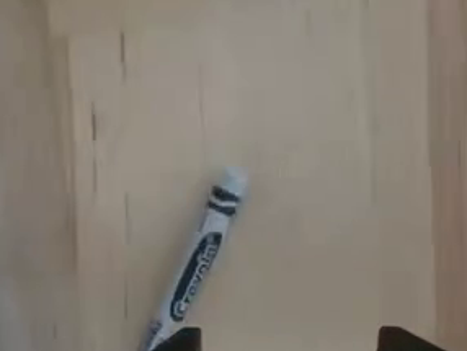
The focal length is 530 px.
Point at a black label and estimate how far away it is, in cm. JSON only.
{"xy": [206, 250], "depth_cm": 16.1}
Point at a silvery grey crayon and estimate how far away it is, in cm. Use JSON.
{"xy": [227, 191], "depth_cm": 16.1}
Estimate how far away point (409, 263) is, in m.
0.17
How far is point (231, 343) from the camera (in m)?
0.17
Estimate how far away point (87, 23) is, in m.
0.16
